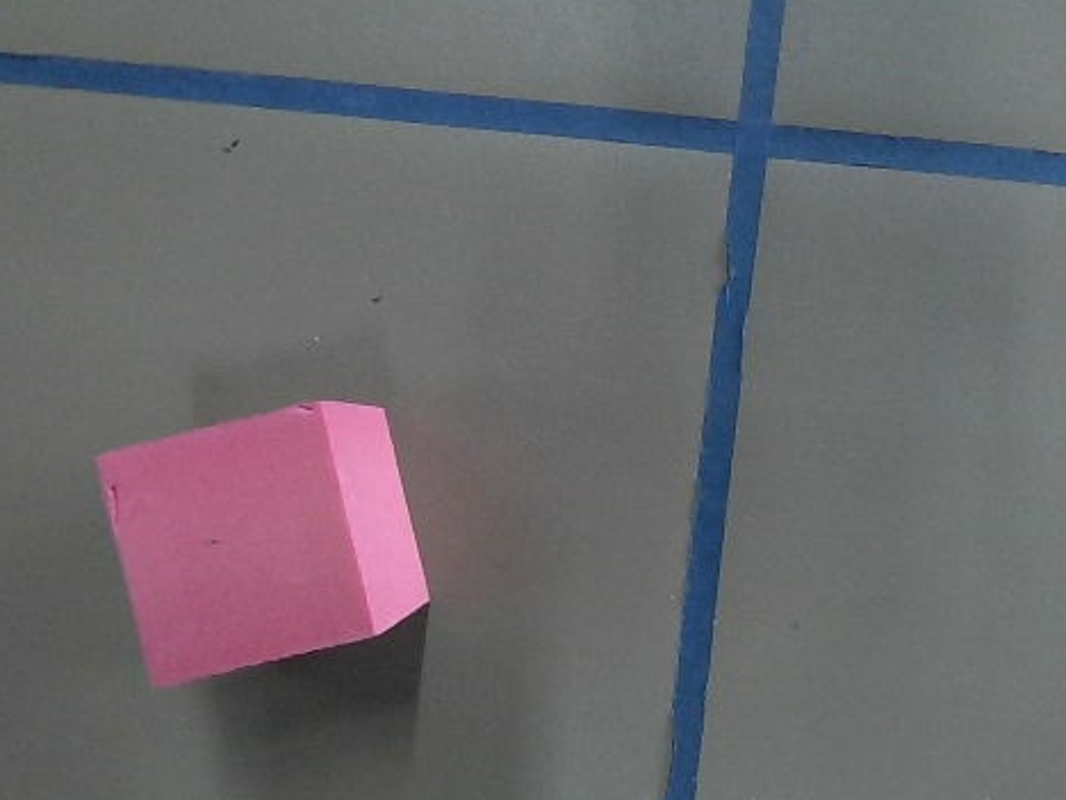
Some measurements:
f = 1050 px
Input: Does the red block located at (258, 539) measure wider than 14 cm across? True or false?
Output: False.
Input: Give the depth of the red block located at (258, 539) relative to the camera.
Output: Around 26.7 cm.
